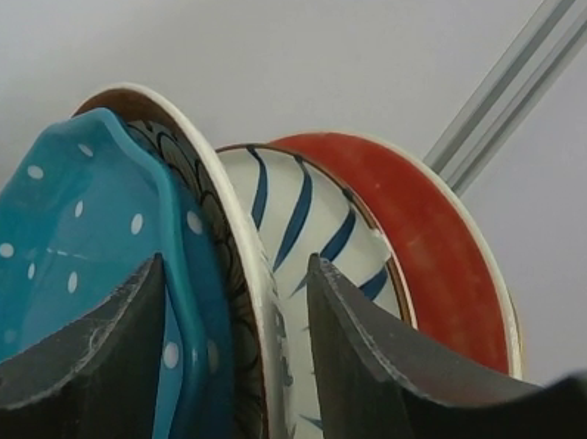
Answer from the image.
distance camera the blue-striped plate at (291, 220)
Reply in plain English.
The camera's distance to the blue-striped plate at (291, 220) comes out to 25.1 centimeters.
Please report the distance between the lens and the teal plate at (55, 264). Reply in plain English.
Along the camera's viewing axis, the teal plate at (55, 264) is 22.8 centimeters out.
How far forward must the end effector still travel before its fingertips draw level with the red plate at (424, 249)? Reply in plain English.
The remaining forward travel before the fingers are even with the red plate at (424, 249) is 5.1 centimeters.
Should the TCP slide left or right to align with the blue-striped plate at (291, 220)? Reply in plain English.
The blue-striped plate at (291, 220) lies to the gripper's right.
